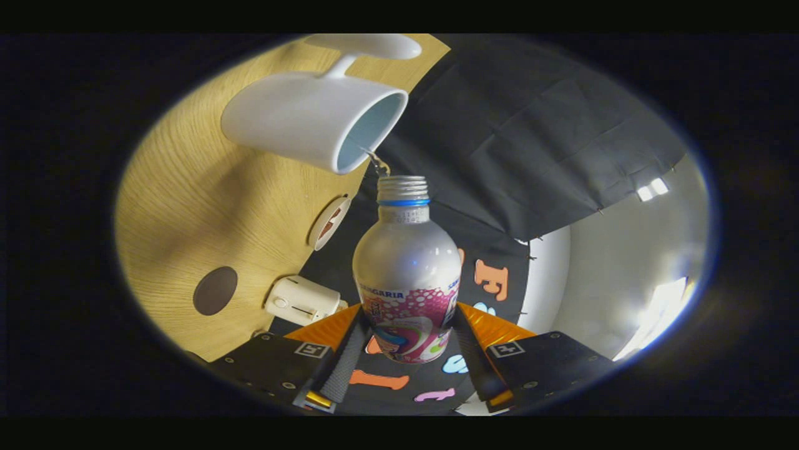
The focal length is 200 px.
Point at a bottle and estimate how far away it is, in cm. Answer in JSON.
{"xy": [406, 260], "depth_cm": 9.6}
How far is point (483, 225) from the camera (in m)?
1.097
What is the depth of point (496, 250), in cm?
111.5
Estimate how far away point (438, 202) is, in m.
1.024
